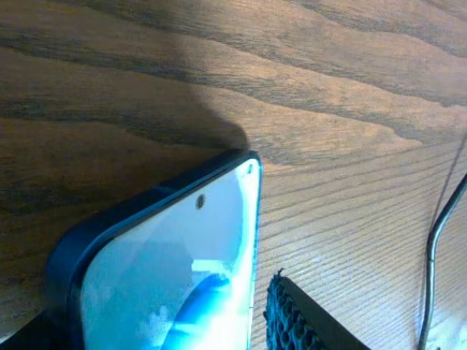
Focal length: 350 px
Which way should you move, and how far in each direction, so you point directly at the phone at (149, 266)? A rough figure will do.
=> left by 7 millimeters; up by 23 millimeters
